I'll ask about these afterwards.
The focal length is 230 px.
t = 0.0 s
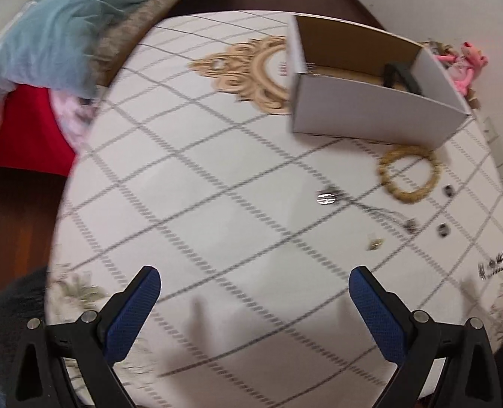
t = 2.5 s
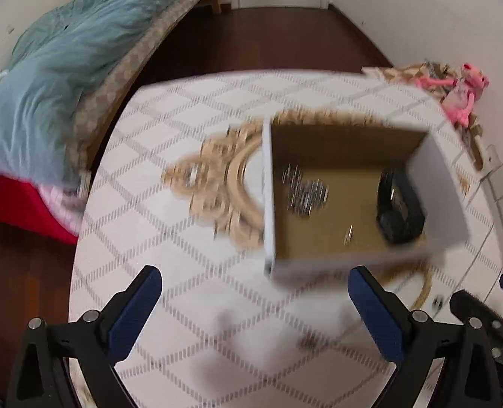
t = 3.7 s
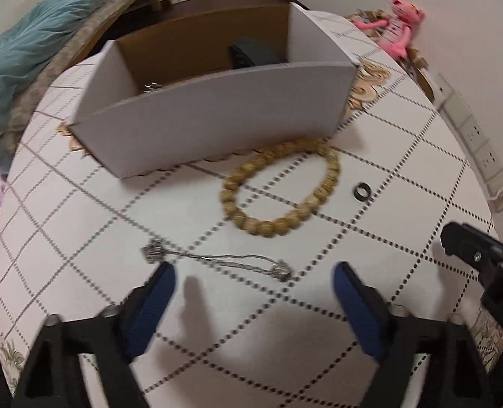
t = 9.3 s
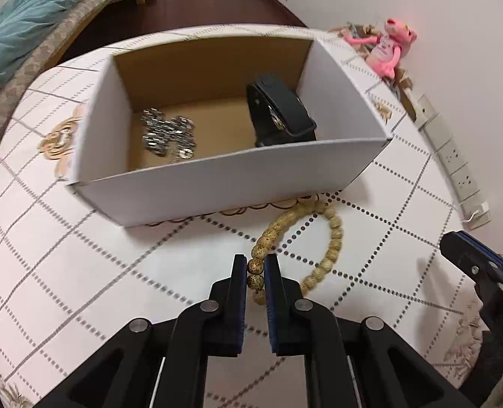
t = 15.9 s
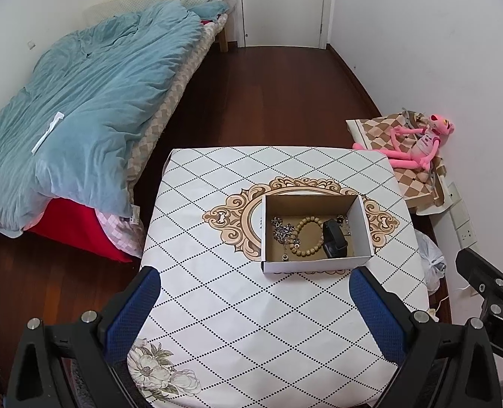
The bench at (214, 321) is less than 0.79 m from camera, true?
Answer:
Yes.
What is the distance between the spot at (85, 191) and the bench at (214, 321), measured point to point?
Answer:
About 0.383 m.
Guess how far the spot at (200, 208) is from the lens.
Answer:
About 0.472 m.
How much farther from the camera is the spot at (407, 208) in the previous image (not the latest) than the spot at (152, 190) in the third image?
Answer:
0.024 m.
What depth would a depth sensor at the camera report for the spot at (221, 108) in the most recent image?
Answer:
About 1.400 m.
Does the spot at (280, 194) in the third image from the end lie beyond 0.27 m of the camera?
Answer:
No.
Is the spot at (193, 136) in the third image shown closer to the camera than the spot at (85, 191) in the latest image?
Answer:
Yes.
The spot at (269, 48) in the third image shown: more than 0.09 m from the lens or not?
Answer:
Yes.
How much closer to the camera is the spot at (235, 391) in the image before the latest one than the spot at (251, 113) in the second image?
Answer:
0.175 m.
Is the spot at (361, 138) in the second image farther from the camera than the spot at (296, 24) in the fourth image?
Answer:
No.
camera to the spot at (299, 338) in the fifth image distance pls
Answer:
About 0.331 m.
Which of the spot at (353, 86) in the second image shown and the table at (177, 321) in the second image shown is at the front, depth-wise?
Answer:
The table at (177, 321) in the second image shown.
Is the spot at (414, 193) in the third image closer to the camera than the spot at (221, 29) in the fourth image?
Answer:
Yes.
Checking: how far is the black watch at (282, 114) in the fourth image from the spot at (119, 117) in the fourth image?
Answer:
About 0.126 m.
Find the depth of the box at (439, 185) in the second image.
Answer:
About 0.172 m.
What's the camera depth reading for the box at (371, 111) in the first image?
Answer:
About 0.165 m.
